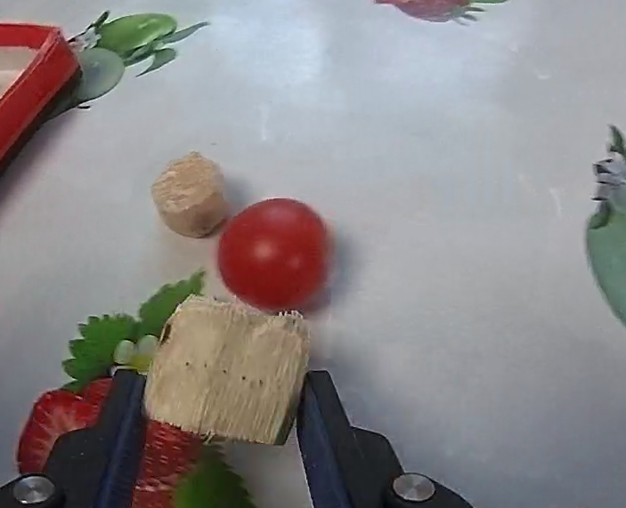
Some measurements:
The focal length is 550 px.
1. What's the spatial distance between the spot at pixel [238, 357] and the red tomato @ [273, 254]?
About 2.0 inches.
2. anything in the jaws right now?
a pale, rough wooden block
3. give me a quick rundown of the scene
A two-jaw gripper is at the bottom of the view over a light tablecloth printed with fruit and leaves. Just beyond its jaws are a glossy red ball-shaped item and a short tan cylinder. Part of a red-edged object shows at the upper left.
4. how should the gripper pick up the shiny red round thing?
Close slowly with light force, since it looks like a soft tomato that could squash or roll away.
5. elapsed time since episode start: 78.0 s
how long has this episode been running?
It has been running for 78.0 s.
